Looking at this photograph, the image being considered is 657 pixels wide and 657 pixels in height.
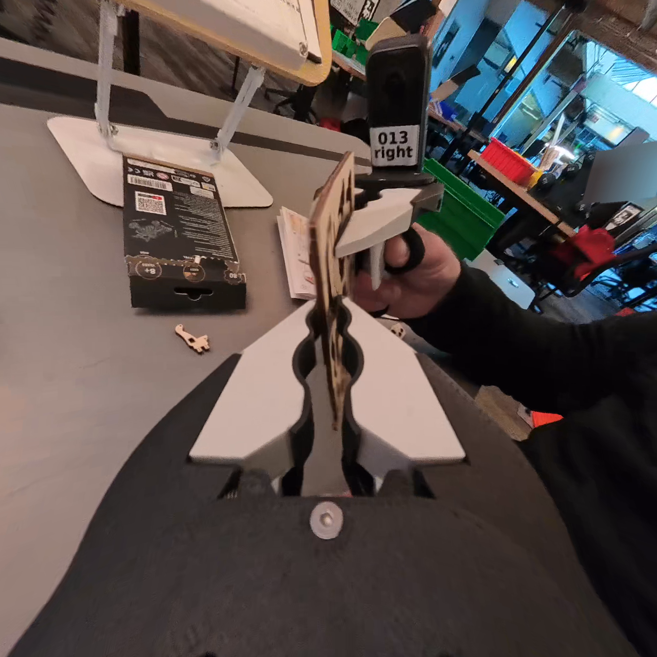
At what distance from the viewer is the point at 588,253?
201.3 cm

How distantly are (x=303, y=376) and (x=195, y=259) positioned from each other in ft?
0.66

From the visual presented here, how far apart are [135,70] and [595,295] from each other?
258.40 inches

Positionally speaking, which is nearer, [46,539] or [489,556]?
[489,556]

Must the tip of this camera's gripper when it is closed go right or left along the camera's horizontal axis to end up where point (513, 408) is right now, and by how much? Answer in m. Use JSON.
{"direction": "right", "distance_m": 1.077}

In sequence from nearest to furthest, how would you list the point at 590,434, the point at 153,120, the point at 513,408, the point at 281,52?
the point at 590,434 → the point at 281,52 → the point at 153,120 → the point at 513,408

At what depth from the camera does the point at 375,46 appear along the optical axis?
0.19 metres

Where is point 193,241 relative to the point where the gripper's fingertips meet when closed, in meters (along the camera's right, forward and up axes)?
(-0.129, 0.111, 0.067)

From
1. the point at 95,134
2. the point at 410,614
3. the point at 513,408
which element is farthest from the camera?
the point at 513,408

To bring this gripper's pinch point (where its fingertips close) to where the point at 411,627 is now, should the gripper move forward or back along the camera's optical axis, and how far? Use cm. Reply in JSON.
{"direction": "back", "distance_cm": 11.4}

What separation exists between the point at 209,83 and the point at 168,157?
3.16 meters

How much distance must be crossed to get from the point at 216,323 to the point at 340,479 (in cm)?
17.2

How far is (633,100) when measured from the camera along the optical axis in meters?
4.80

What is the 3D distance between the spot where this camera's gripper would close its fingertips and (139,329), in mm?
166

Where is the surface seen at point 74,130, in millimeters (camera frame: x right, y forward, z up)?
(-294, 319, 229)

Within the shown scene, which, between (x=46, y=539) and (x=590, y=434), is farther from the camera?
(x=590, y=434)

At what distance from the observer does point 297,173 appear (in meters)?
0.54

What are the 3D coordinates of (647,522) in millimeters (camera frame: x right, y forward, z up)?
(188, 162, -114)

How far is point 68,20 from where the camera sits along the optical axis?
6.737ft

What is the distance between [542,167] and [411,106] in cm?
362.2

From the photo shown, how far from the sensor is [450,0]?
10.816ft

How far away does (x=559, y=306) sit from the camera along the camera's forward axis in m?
3.35

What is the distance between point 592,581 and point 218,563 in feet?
0.76

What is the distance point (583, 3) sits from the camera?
2.42 m

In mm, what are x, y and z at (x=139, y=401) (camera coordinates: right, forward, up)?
(-130, 189, -50)

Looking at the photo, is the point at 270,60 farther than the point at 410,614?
Yes

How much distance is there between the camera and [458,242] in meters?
0.59
